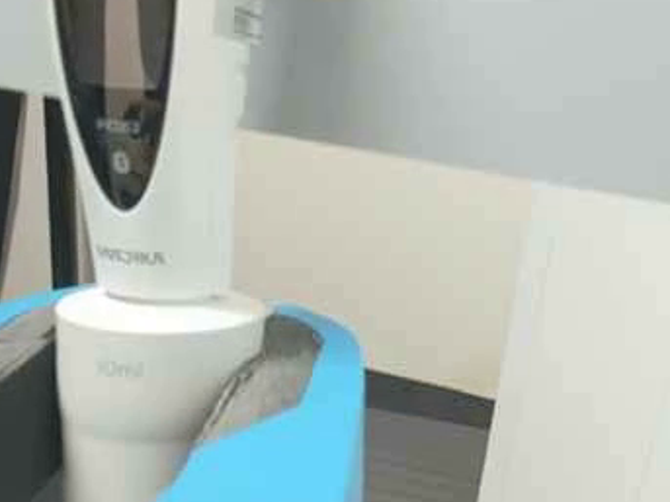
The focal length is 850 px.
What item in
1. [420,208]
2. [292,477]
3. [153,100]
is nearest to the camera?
[292,477]

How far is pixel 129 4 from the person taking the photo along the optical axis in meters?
0.105

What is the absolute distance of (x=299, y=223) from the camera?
1056 millimetres

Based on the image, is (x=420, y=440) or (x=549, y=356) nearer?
(x=549, y=356)

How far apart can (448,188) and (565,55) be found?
82.4 cm

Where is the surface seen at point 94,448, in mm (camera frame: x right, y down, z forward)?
(-31, 26, 117)

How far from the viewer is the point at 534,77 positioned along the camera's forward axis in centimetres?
16.3

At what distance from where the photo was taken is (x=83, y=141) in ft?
0.367

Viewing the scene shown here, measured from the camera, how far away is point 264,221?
1.072 m

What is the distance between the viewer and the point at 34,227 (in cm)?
121.9

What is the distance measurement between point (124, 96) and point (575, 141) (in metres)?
0.090

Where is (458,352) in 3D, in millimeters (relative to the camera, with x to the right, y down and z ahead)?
(150, 125, 1030)

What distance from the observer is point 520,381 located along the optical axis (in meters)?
0.451

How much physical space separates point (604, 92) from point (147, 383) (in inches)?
3.93

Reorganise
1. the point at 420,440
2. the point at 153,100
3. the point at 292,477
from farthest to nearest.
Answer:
the point at 420,440 → the point at 153,100 → the point at 292,477

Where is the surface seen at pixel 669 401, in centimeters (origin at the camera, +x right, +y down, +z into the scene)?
(12.6, 5.7, 31.0)

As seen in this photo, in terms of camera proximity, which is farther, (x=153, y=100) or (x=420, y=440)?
(x=420, y=440)

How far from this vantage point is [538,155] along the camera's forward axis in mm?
165

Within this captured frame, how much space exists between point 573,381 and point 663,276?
89 millimetres

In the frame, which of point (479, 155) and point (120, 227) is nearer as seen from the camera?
point (120, 227)

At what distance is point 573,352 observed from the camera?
1.279ft

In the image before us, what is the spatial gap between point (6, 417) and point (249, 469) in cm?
3.9
